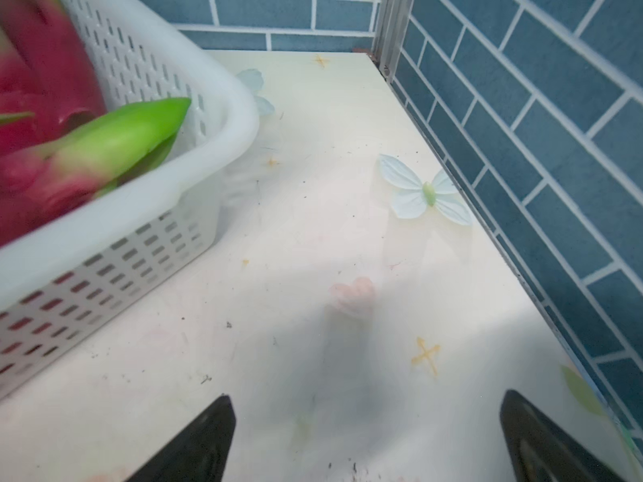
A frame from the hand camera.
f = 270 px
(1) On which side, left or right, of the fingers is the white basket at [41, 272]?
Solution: left
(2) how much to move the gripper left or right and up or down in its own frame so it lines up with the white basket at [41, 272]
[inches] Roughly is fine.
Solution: left by 4 inches, up by 2 inches
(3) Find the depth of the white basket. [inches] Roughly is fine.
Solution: ~3 inches
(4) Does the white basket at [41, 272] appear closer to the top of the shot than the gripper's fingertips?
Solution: yes
